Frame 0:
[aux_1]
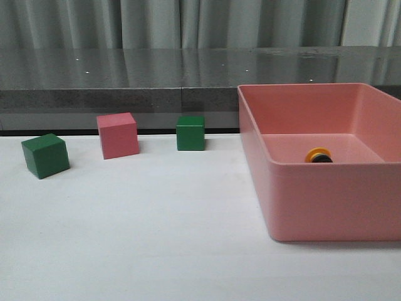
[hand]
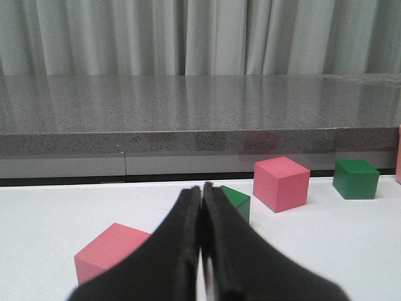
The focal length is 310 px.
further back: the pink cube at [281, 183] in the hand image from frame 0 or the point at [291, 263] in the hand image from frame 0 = pink cube at [281, 183] in the hand image from frame 0
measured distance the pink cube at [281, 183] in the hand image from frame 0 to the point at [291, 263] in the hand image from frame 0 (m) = 0.402
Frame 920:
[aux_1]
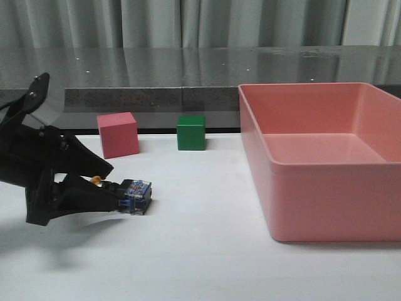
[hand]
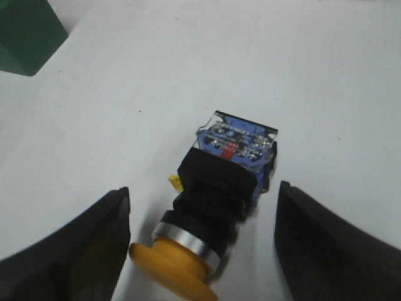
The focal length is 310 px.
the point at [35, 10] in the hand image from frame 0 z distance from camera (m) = 1.051
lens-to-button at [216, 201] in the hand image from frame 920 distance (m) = 0.124
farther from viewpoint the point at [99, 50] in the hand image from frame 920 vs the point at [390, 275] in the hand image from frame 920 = point at [99, 50] in the hand image from frame 920
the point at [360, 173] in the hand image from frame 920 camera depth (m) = 0.153
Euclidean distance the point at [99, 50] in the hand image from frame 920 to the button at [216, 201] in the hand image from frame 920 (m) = 0.179
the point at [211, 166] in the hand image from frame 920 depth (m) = 0.129
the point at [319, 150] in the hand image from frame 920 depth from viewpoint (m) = 0.164
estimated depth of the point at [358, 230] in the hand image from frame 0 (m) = 0.434
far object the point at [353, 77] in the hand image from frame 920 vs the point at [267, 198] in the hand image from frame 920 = point at [353, 77] in the hand image from frame 920
